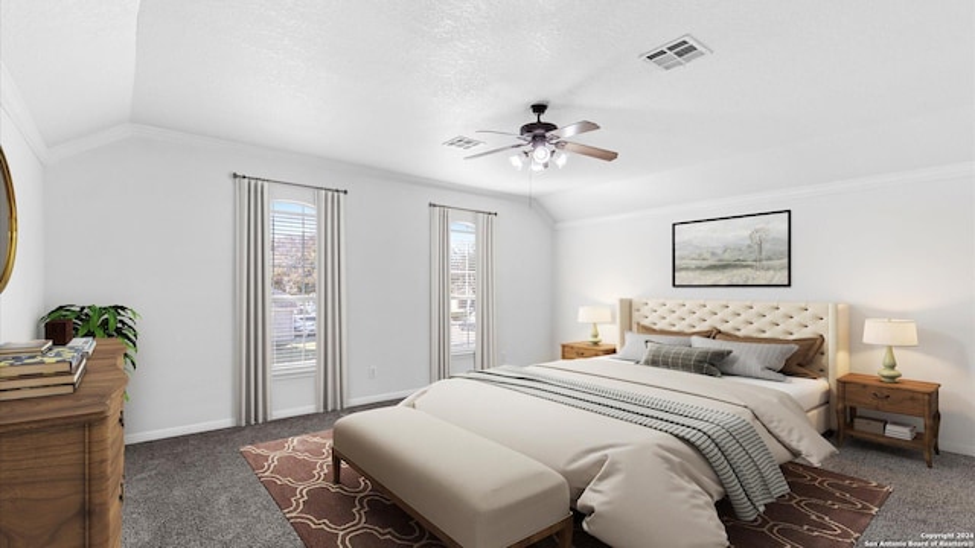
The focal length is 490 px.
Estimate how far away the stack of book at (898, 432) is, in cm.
381.2
